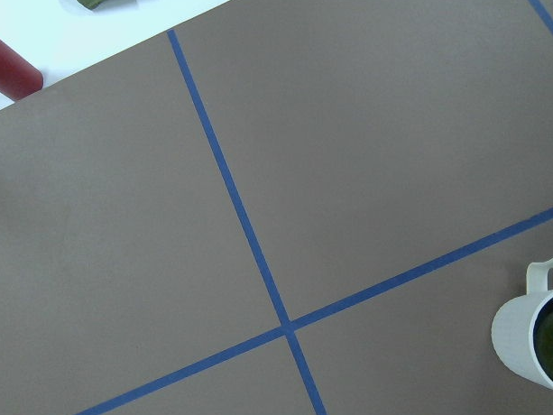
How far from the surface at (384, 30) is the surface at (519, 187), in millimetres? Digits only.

234

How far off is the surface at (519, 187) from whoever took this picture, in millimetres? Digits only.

430

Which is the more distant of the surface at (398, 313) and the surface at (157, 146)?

surface at (157, 146)

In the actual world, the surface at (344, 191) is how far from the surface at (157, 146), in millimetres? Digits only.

228

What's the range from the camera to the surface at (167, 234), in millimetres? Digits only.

477

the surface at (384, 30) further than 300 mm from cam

Yes.

